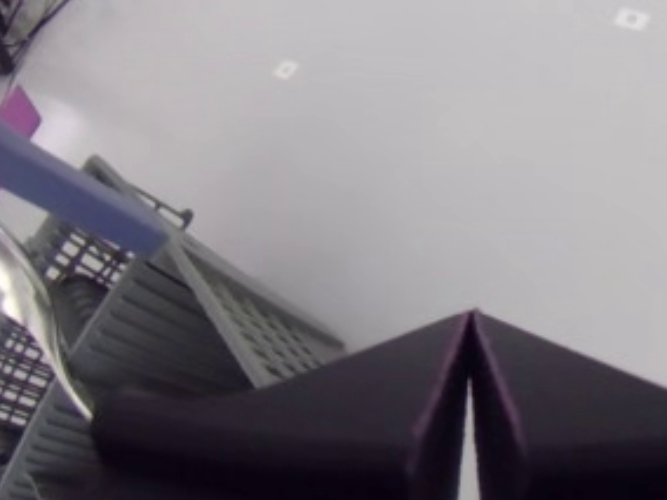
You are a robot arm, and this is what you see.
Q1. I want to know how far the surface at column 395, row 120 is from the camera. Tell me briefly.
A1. That's 29.4 centimetres.

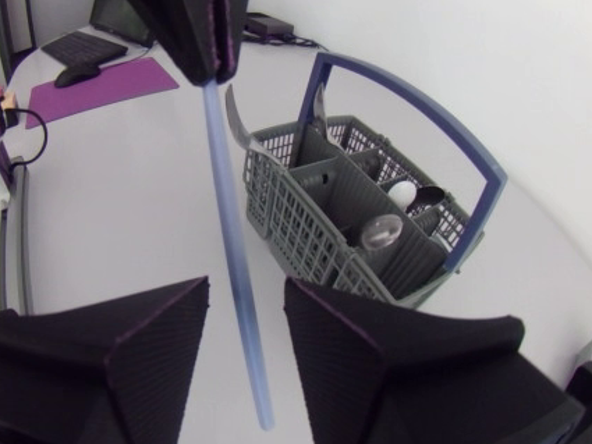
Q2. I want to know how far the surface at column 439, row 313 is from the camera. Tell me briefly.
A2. That's 34.7 centimetres.

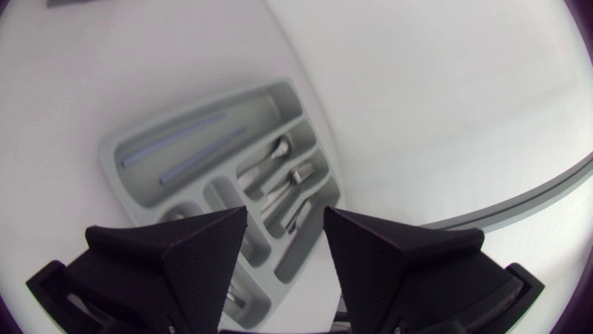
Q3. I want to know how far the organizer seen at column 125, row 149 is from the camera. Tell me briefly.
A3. That's 17.7 centimetres.

